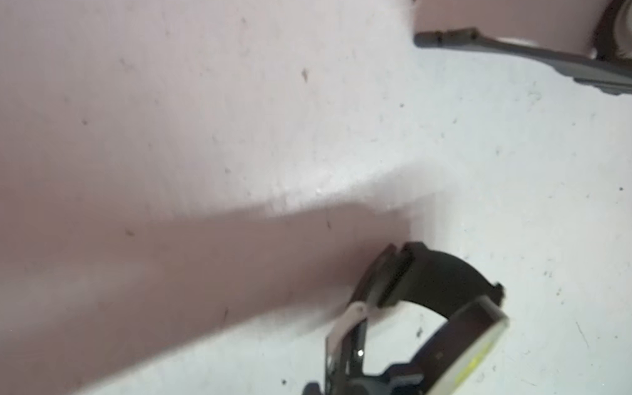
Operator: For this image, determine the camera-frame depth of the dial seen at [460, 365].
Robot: It's about 4.1 inches away.
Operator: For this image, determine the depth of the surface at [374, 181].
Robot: It's about 4.5 inches away.
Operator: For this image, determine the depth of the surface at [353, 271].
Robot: It's about 4.9 inches away.
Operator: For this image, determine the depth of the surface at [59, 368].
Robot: It's about 3.6 inches away.
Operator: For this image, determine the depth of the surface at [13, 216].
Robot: It's about 3.1 inches away.
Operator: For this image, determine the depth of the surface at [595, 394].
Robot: It's about 10.5 inches away.
